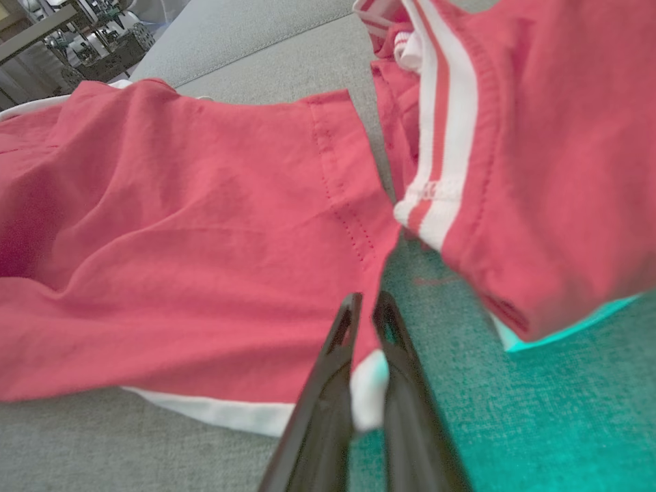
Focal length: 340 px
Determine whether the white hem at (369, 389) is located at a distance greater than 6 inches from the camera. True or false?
false
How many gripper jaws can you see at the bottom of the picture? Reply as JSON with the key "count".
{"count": 2}
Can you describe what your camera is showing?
Dark gripper jaws are holding the corner of a red garment with white edging on a grey fabric surface, with more red cloth bearing white stripes to the right.
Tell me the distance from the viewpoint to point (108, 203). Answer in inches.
6.0 inches
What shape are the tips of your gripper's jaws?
Long, narrow and tapered
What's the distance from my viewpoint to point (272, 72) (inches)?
10.6 inches
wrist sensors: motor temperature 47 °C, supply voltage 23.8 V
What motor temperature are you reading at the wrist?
The motor temperature at my wrist reads 47 °C.
